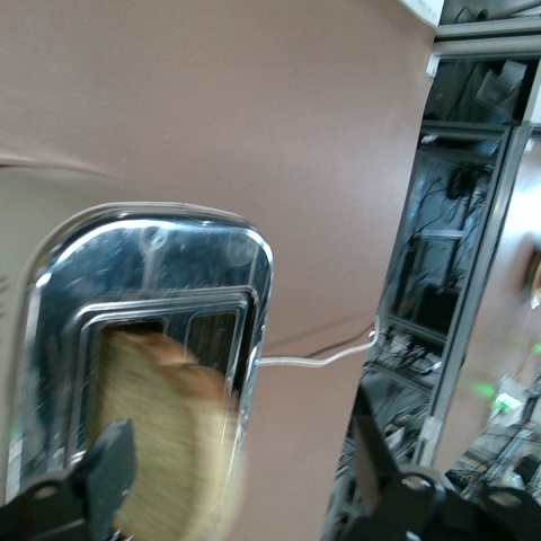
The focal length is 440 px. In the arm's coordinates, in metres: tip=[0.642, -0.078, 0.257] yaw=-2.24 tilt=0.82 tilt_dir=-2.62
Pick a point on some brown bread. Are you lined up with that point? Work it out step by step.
Brown bread: at (169, 440)
Going straight down, the gripper lands at: (160, 368)
Error right in the image ≈ -0.008 m, after correcting for the viewing angle (in raw pixels, the point is right of the landing spot)
Error up in the image ≈ -0.029 m
Image right, in the arm's axes = (cos(yaw), sin(yaw)) = (cos(-2.24), sin(-2.24)) = (-0.620, -0.784)
Image up, in the arm's axes = (-sin(yaw), cos(yaw)) = (0.784, -0.620)
Move = error right · image right + error up · image up = -0.008 · (-0.620, -0.784) + (-0.029) · (0.784, -0.620) = (-0.018, 0.024) m
New position = tip + move = (0.642, -0.078) + (-0.018, 0.024) = (0.624, -0.054) m
Length of the move = √((-0.018)² + 0.024²) = 0.030 m
Lined up (within 0.02 m)? 0.030 ≥ 0.02, so no
